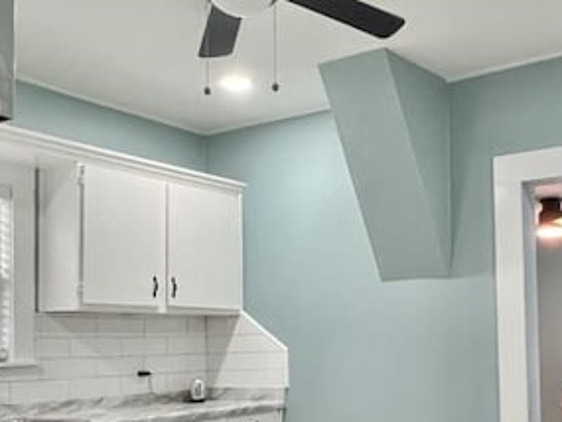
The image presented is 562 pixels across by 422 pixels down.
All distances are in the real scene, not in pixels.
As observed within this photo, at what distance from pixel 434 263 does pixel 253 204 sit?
1375 millimetres

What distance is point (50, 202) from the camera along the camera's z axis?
4224 millimetres

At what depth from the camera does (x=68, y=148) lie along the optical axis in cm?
406

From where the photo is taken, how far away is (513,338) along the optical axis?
12.1 feet

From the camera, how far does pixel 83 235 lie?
13.4 feet

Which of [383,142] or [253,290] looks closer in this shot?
[383,142]

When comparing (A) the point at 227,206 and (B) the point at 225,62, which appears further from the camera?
(A) the point at 227,206

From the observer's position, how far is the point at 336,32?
359cm

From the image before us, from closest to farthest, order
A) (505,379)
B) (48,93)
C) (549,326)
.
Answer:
(505,379) → (48,93) → (549,326)

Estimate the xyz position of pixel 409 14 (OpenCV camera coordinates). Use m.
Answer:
(0.54, -0.81, 3.39)

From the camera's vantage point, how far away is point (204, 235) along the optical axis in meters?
4.63

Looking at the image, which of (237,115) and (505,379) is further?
(237,115)

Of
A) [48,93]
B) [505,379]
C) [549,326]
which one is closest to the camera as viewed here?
[505,379]

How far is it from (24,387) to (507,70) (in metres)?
2.88

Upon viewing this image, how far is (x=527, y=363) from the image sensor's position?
12.0 ft

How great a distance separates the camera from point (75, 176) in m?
4.13

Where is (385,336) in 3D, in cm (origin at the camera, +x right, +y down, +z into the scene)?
(56, 67, 419)

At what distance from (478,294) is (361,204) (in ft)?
2.51

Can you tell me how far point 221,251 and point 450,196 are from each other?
1.43 m

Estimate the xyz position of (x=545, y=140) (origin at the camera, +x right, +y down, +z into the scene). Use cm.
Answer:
(127, -34, 375)

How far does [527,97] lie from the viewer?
12.6 ft

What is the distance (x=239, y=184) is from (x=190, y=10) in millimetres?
1624

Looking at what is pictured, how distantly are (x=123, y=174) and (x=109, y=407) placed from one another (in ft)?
4.14
